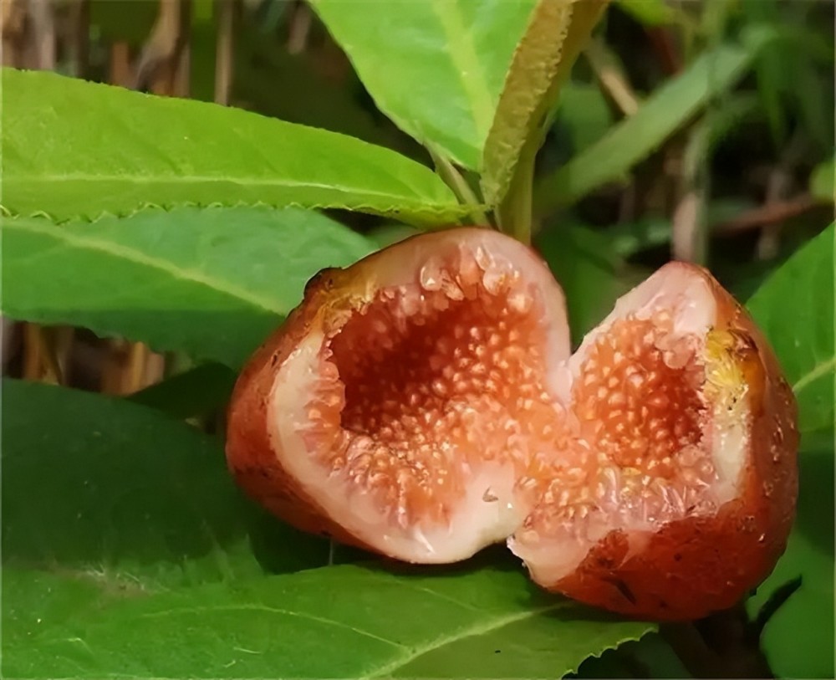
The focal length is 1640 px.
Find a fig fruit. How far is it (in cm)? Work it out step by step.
Location: (527, 424)
Opposite edges: (243, 374), (795, 474)
Size in pixels = sqrt((795 - 243)**2 + (474 - 374)**2) = 561 px
True size ~ 4.0 cm
Depth = focal length * true size / size in pixels = 1640 * 4.0 / 561 = 11.7 cm
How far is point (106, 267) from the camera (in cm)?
14.4
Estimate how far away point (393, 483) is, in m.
0.12
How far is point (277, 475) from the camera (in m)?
0.11
